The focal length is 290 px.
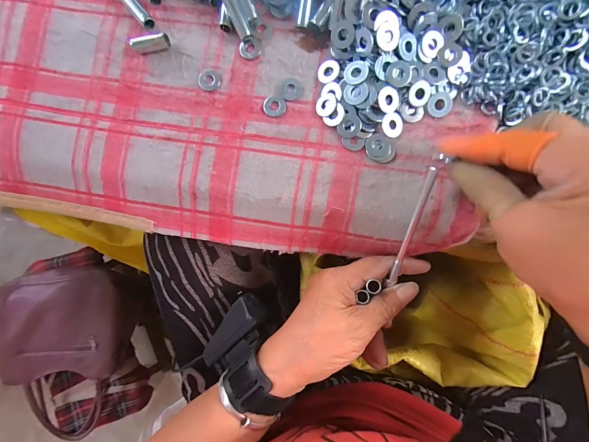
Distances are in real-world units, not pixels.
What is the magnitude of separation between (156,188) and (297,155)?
0.411 feet

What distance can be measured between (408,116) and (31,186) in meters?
0.34

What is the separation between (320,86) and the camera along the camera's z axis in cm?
23.7

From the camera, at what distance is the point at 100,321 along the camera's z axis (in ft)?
1.66

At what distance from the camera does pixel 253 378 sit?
0.708ft

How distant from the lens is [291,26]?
23.9 centimetres

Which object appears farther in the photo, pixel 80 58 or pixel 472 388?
pixel 472 388

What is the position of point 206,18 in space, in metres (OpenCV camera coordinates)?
(-0.075, -0.173, 0.246)

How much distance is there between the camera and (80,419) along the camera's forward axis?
516 mm

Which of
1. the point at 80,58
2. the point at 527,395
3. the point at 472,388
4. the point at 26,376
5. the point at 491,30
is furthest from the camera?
the point at 26,376

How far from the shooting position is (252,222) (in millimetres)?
249

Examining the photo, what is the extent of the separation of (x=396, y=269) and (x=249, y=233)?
0.13m

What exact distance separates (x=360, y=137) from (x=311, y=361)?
0.18 metres

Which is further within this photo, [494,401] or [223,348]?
[494,401]

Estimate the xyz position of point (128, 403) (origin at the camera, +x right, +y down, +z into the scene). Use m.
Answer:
(-0.298, 0.329, 0.517)

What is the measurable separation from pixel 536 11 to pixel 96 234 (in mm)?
556

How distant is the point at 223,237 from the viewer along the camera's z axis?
0.841 feet

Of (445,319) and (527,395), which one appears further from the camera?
(445,319)

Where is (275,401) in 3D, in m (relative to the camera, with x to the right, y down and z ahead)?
(-0.014, 0.138, 0.221)

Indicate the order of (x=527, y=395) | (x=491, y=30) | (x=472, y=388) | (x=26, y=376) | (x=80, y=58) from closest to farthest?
(x=491, y=30) → (x=80, y=58) → (x=527, y=395) → (x=472, y=388) → (x=26, y=376)

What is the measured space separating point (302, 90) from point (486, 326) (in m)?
0.33

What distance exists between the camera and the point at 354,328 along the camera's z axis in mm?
216

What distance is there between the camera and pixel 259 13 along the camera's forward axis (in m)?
0.24
